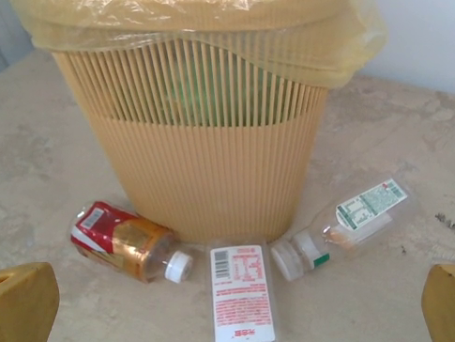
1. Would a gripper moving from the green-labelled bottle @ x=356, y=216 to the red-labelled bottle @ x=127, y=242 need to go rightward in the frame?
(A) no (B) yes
A
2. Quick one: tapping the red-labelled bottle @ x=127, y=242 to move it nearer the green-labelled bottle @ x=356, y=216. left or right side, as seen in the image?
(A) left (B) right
A
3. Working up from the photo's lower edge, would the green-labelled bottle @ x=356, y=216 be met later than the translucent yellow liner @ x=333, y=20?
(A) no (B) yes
A
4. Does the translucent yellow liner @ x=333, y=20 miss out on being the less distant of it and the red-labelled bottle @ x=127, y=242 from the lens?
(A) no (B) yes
A
